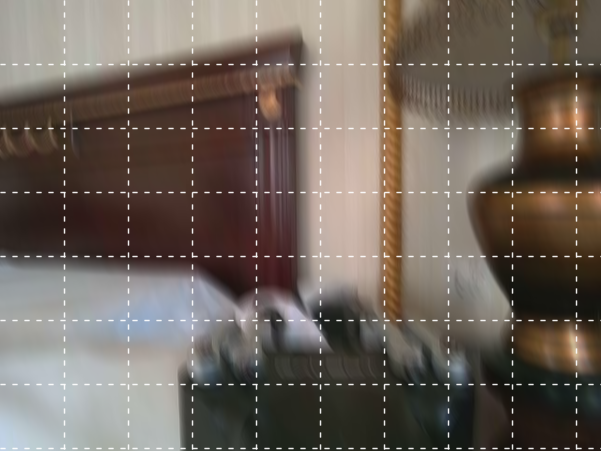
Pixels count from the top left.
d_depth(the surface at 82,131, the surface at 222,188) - 15 centimeters
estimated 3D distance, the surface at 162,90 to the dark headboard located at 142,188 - 25 centimeters
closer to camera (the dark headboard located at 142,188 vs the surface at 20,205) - The dark headboard located at 142,188
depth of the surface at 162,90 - 91 centimeters
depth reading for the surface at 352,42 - 86 centimeters
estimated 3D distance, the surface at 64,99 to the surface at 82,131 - 10 centimeters
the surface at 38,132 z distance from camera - 109 centimeters
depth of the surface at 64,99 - 103 centimeters
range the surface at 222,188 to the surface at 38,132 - 66 centimeters
